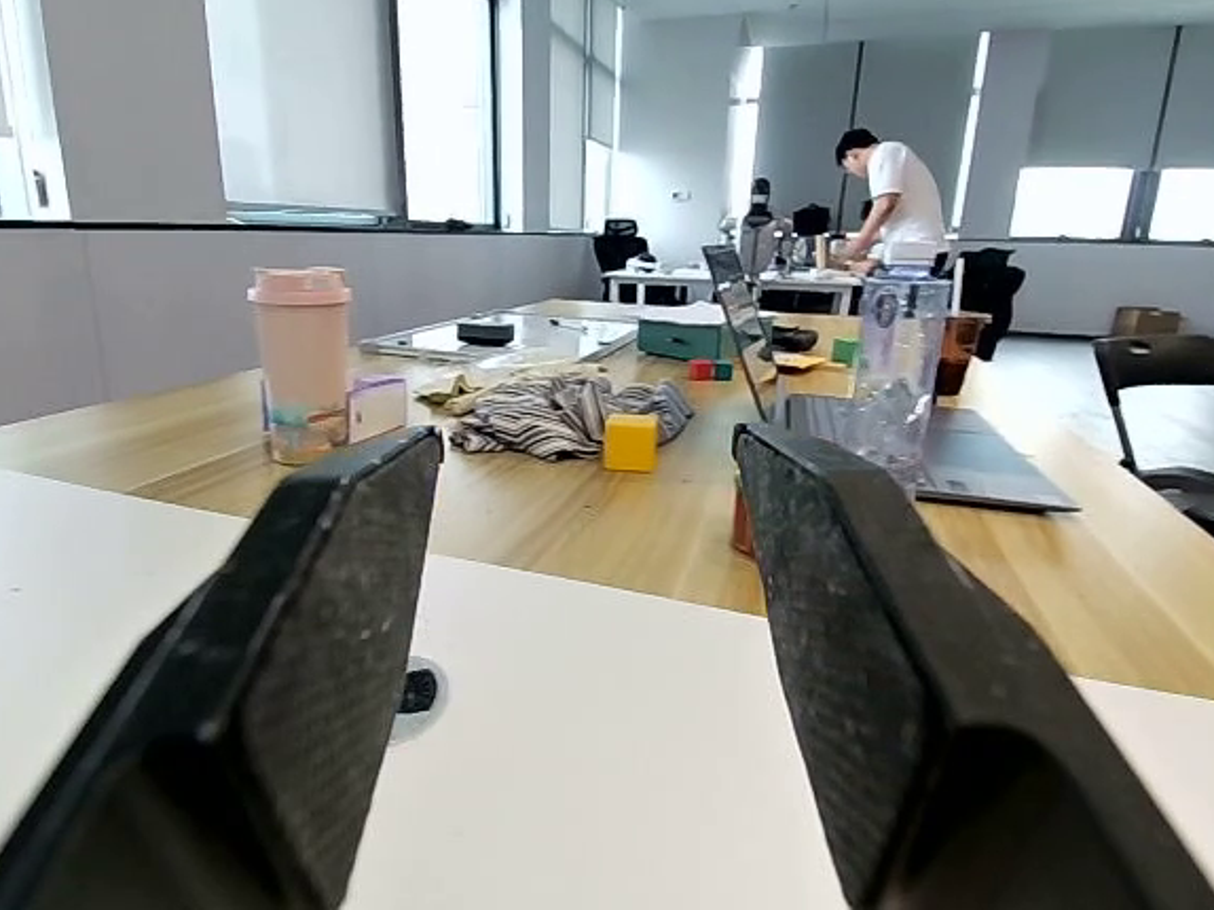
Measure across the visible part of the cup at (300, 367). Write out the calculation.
Real span ≈ 7.4 cm
Opposite edges: (263, 367), (345, 367)
Apparent span = 345 − 263 = 82 px
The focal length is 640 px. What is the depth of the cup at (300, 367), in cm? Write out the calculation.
Depth = focal length × real span ÷ apparent span = 640 × 7.4 ÷ 82 = 57.8 cm
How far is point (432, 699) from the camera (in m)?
0.310
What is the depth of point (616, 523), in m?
0.510
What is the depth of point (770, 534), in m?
0.085
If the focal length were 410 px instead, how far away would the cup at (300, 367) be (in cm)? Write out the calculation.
Depth = focal length × real span ÷ apparent span = 410 × 7.4 ÷ 82 = 37.0 cm
